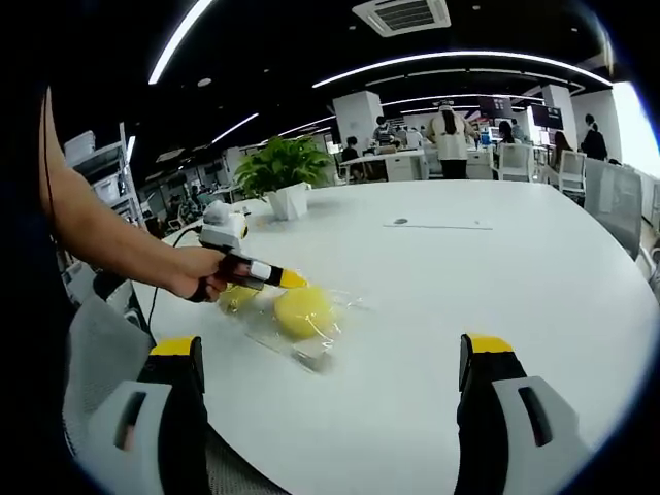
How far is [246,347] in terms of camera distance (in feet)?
0.905

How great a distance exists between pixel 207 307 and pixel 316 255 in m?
0.274

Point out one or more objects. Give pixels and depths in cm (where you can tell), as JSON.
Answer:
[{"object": "white table", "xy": [495, 289], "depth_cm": 25.8}, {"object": "potted plant", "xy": [282, 170], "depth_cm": 71.7}, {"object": "clear plastic wrap", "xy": [309, 334]}]

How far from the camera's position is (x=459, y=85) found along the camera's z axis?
411.3 centimetres

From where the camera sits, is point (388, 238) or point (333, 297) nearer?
point (333, 297)

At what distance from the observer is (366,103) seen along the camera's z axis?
16.019 ft

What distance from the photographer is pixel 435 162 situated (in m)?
2.733

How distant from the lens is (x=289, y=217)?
82.9cm

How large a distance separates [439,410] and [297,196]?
2.572 ft

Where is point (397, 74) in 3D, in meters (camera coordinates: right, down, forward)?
(1.550, -3.977, 3.802)

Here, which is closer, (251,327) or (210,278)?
(210,278)

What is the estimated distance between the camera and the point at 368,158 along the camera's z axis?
3287 mm

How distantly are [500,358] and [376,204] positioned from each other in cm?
72.8

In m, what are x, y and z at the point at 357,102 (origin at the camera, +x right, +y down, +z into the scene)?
(0.691, -3.806, 4.957)

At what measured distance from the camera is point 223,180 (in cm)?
586.2

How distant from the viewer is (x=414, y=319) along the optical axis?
0.863 ft

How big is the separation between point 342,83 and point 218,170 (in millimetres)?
4397

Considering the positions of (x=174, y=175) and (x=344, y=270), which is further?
(x=174, y=175)
